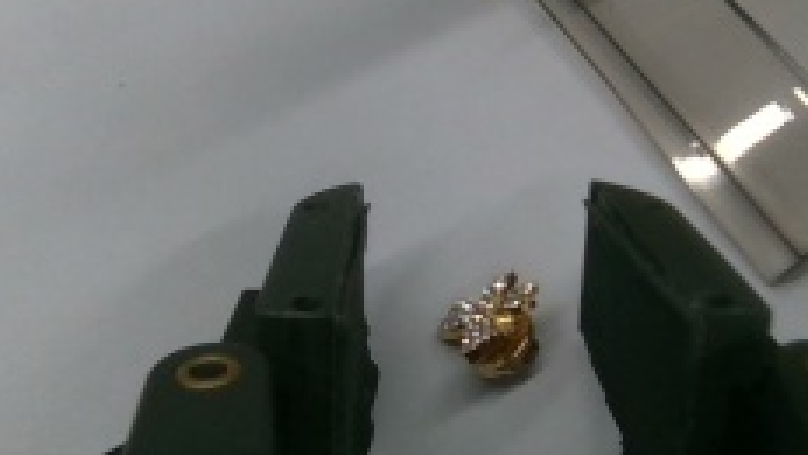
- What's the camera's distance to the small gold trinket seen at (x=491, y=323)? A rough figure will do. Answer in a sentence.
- The small gold trinket seen at (x=491, y=323) is at a depth of 11 cm.
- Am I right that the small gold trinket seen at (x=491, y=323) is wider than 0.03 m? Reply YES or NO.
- NO
